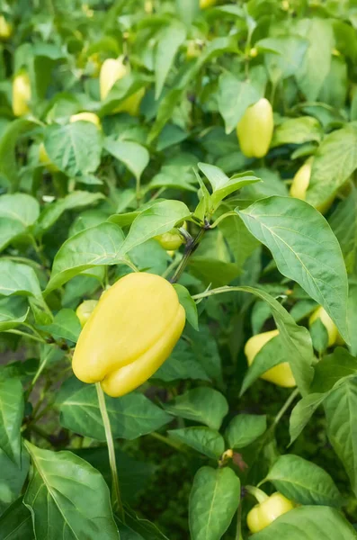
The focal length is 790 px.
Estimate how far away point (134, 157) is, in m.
0.822
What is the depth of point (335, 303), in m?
0.567
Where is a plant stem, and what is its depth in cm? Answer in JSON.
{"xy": [110, 453], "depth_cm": 63.1}
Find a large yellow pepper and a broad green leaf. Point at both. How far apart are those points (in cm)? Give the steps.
Large yellow pepper: at (129, 333), depth ~ 57.6 cm
Broad green leaf: at (303, 250), depth ~ 57.5 cm
Gap in the image plane ~ 14.0 cm
Depth gap = 57.6 - 57.5 = 0.1 cm
Distance = sqrt(gap in the image plane**2 + depth gap**2) = sqrt(14.0**2 + 0.1**2) = 14.0 cm
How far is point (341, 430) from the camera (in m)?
0.667
